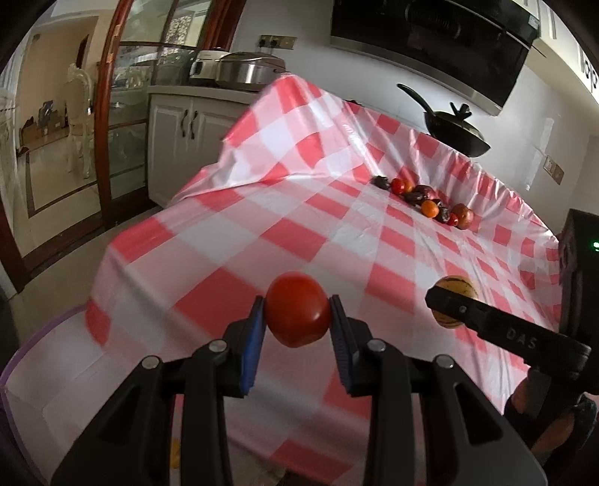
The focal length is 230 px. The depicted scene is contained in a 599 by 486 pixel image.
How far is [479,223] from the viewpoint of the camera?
1.695ft

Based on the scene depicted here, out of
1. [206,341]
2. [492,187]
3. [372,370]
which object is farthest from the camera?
[492,187]

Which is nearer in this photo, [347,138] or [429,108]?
[347,138]

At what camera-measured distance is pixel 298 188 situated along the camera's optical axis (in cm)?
35.5

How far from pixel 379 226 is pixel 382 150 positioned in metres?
0.328

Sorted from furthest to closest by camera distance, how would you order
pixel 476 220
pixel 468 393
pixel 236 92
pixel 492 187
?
pixel 236 92
pixel 476 220
pixel 492 187
pixel 468 393

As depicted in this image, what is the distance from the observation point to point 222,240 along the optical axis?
0.210 m

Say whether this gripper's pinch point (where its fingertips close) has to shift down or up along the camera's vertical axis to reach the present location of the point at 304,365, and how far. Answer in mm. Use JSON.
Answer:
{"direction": "down", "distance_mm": 43}

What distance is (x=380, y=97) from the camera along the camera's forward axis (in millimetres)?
958

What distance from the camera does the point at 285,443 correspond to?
0.091 metres

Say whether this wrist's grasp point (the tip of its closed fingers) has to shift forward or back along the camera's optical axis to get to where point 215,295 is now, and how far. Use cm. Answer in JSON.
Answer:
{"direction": "forward", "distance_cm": 2.9}

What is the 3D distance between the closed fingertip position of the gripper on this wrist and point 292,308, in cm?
3.2

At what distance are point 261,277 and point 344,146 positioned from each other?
354 millimetres

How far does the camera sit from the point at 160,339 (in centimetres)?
12.7

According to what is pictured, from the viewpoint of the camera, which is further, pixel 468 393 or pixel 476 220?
pixel 476 220

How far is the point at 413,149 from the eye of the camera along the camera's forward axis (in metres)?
0.514

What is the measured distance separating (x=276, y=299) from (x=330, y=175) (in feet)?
1.297

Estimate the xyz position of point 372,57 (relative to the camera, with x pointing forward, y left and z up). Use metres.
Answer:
(0.846, -0.378, 0.972)

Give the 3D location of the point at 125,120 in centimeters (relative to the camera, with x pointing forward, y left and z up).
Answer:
(92.7, 103.0, 74.5)

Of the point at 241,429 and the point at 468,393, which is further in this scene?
the point at 241,429

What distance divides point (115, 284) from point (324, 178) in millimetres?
396

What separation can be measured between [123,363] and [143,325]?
0.112 ft

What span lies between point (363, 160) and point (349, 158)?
63 mm

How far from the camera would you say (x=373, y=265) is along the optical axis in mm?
247

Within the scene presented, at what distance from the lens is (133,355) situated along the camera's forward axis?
0.363 feet

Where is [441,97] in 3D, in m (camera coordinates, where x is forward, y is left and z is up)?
(0.818, -0.717, 0.749)

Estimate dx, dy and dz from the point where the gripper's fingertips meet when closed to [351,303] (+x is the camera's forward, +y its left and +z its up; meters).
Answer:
(0.062, -0.045, -0.015)
